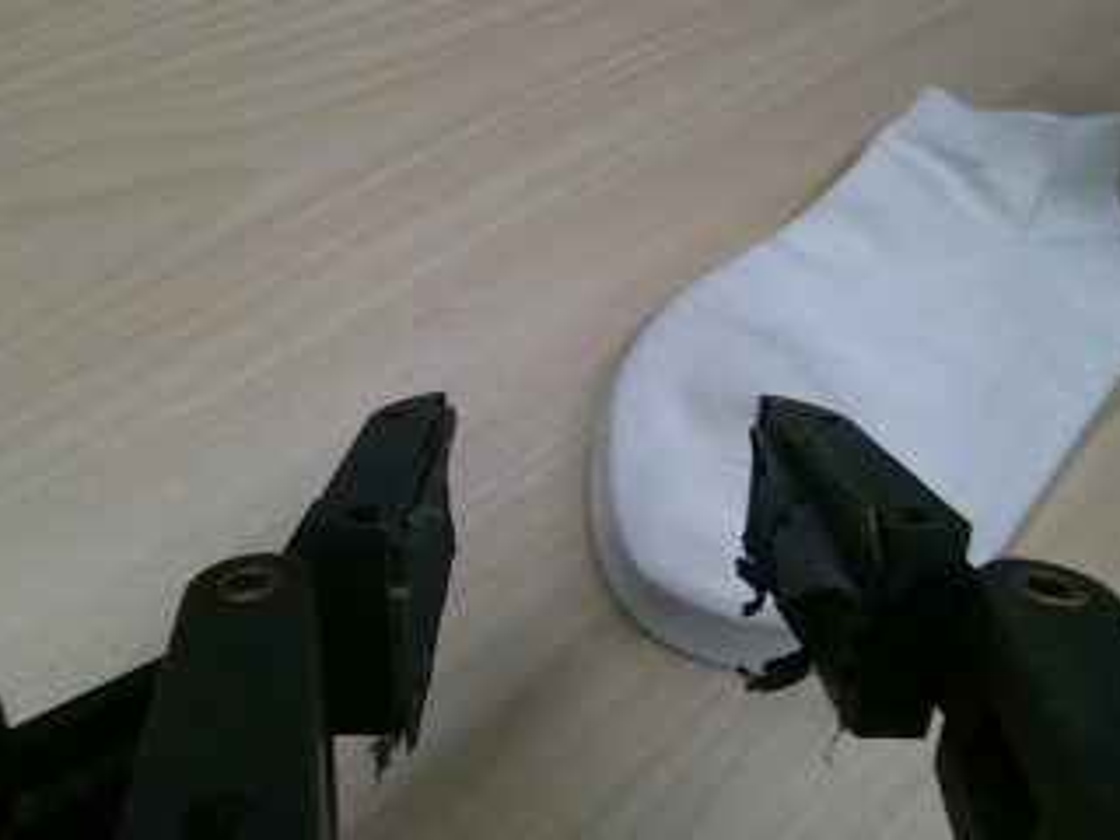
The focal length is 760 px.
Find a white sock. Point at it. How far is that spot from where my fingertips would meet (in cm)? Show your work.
Where the fingertips would meet: at (604, 470), depth ≈ 11.4 cm
White sock: at (950, 309), depth ≈ 18.8 cm
Forward = object depth - fingertip depth = 18.8 - 11.4 = 7.4 cm
Right of the fingertips ≈ 9.2 cm
Down from the fingertips ≈ -3.5 cm
Distance = sqrt(forward^2 + right^2 + down^2) = sqrt(7.4^2 + 9.2^2 + (-3.5)^2) = 12.3 cm
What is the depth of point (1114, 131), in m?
0.222
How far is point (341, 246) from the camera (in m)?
0.174
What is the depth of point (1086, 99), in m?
0.252
